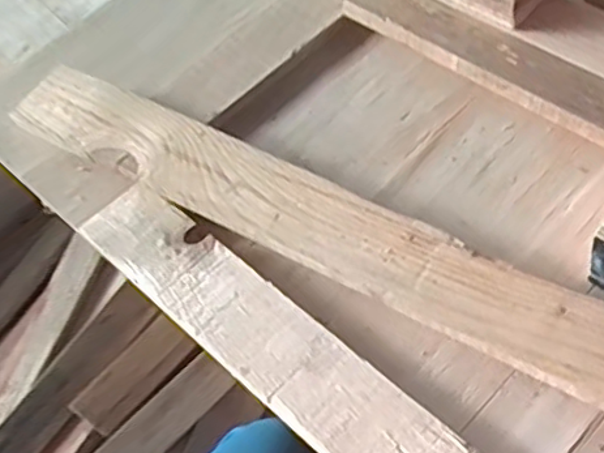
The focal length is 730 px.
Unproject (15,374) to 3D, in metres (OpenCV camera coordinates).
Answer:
(-0.380, 0.204, 1.106)

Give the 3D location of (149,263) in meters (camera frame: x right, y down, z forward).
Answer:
(-0.101, 0.026, 0.543)

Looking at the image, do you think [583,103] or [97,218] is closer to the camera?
[583,103]

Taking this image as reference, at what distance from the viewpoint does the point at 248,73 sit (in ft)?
2.091

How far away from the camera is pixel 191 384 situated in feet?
3.476

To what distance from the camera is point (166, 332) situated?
1.088 meters

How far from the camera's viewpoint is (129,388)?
1058 millimetres

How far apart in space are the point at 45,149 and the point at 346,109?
0.812 ft

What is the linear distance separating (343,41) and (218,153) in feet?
0.562

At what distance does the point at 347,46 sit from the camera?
65.9cm

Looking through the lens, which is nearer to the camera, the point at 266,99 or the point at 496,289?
the point at 496,289

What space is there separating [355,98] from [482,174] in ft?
0.440

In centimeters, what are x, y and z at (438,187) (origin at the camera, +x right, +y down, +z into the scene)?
(10.3, -3.0, 54.3)

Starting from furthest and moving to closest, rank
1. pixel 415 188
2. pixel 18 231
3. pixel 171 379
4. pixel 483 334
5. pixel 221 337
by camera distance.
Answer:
pixel 18 231, pixel 171 379, pixel 415 188, pixel 221 337, pixel 483 334

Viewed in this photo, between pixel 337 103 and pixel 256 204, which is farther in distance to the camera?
pixel 337 103

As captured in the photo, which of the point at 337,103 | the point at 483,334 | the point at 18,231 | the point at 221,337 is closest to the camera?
the point at 483,334

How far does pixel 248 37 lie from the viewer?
2.193ft

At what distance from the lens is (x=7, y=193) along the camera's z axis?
1.362 metres

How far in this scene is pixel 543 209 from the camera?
19.85 inches

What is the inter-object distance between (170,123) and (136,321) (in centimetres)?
56.7

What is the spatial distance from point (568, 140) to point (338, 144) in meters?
0.179

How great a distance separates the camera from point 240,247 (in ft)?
1.789

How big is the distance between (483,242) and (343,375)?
0.140 metres
